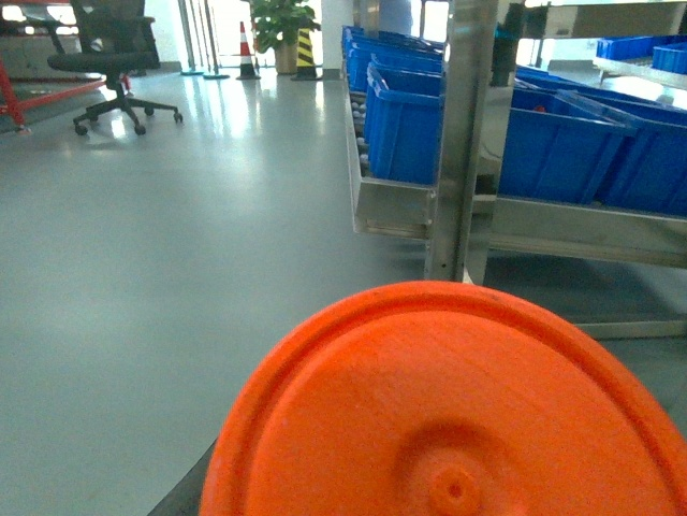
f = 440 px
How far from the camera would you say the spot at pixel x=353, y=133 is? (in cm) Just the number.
107.8
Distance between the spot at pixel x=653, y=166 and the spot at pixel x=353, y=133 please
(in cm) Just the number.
65.2
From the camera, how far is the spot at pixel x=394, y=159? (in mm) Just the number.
809
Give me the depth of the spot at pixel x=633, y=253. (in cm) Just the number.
88.2
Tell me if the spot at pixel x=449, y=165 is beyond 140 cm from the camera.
No.
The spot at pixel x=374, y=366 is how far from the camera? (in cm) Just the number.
8.5
